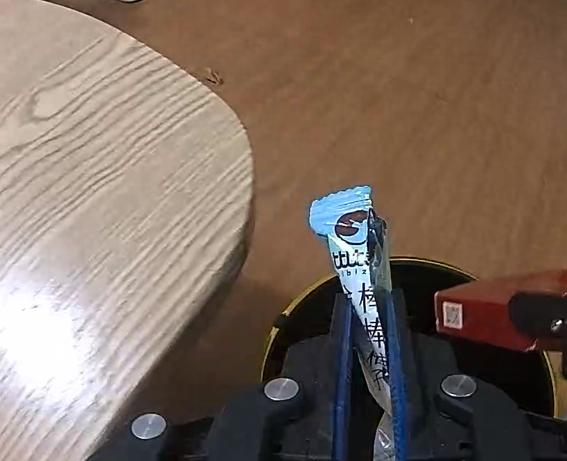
deeper object, point x=168, y=111 vs point x=273, y=35: Point x=273, y=35
which nearer point x=123, y=230 vs point x=488, y=11: Point x=123, y=230
point x=498, y=230 camera depth: 69 cm
